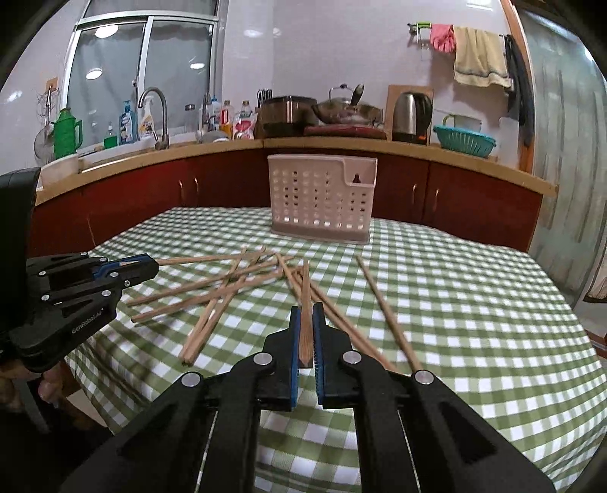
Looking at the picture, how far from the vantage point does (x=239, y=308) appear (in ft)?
0.806

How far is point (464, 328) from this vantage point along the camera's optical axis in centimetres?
20.5

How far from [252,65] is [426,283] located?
1.785 meters

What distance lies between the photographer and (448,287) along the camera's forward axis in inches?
10.88

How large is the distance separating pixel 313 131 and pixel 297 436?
1005 mm

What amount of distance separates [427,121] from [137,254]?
0.946 m

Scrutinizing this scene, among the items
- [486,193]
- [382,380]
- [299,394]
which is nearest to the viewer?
[382,380]

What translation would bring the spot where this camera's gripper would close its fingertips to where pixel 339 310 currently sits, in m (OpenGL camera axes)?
(0.034, -0.021, -0.110)

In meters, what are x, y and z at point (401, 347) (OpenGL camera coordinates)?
(0.089, -0.085, -0.193)

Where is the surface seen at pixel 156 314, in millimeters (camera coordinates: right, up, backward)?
(-173, -67, -224)

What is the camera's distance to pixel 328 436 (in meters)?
0.124

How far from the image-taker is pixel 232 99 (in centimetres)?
125.4

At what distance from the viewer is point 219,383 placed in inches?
2.47

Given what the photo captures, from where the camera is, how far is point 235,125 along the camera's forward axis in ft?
3.669

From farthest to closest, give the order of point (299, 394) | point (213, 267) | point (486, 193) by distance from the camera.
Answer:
point (486, 193) > point (213, 267) > point (299, 394)

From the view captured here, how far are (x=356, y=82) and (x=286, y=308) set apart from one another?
4.479 ft

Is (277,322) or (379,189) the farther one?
(379,189)

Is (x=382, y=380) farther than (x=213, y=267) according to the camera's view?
No

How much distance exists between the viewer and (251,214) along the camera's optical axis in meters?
0.542

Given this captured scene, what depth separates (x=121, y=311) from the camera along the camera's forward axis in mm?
221

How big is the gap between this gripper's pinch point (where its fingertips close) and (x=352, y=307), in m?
0.133

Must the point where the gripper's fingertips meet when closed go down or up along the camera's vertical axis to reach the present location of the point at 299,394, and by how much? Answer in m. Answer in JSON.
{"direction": "down", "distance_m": 0.070}

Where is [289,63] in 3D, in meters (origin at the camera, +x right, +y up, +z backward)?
(-0.116, 1.380, -1.243)

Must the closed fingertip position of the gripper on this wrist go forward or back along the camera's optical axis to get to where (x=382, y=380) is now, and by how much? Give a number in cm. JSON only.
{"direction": "back", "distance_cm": 6.9}

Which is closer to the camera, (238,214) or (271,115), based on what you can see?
(238,214)

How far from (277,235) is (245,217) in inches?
5.20

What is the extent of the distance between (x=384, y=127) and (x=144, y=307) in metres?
1.260
